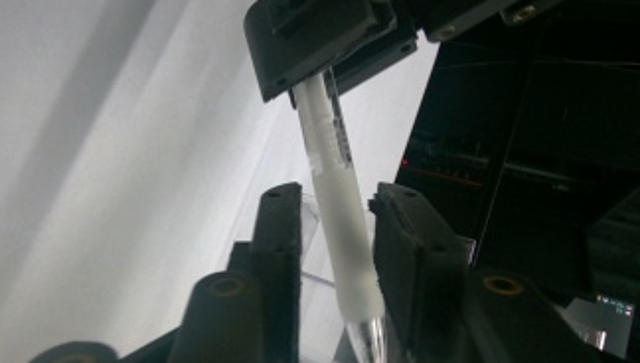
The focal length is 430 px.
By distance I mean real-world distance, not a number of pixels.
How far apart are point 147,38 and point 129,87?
0.016 m

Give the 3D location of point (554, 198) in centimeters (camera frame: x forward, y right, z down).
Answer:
(173.7, 92.4, 6.8)

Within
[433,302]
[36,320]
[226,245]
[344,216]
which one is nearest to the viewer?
[433,302]

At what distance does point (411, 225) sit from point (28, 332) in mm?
109

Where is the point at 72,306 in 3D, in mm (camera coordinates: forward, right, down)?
(125, -76, 38)

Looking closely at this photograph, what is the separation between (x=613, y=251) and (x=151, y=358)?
7.614 feet

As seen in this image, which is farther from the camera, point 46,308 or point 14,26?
point 46,308

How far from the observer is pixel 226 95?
17.3 centimetres

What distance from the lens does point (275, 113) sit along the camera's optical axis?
210mm

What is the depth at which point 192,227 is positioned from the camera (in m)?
0.170

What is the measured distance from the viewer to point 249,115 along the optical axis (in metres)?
0.191

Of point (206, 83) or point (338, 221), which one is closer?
point (338, 221)

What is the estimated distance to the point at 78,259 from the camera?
0.406 feet

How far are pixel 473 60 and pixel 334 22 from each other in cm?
163.5

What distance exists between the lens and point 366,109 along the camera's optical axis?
338 mm

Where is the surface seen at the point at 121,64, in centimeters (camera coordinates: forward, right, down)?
(12.4, -5.8, -3.4)

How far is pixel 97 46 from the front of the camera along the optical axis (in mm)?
115

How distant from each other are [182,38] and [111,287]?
87 mm

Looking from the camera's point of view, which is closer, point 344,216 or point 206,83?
point 344,216

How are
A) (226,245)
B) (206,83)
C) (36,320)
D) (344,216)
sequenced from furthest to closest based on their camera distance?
(226,245) > (206,83) > (36,320) > (344,216)

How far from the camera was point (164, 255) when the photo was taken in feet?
0.521

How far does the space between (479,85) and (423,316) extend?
5.419 ft

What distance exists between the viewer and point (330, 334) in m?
0.210
